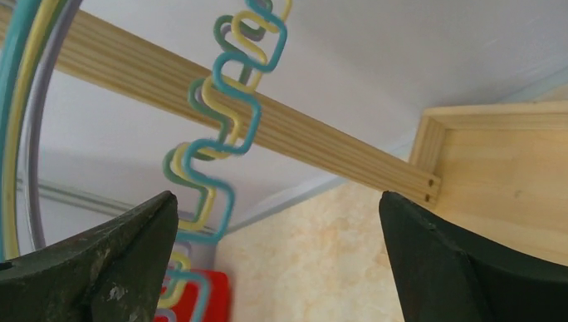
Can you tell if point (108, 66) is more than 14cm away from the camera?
Yes
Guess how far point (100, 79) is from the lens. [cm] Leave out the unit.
27.4
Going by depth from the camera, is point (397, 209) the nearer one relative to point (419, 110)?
Yes
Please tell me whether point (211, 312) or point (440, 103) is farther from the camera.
point (211, 312)
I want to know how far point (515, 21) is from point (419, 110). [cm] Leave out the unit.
18.2
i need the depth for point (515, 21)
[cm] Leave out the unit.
40.8
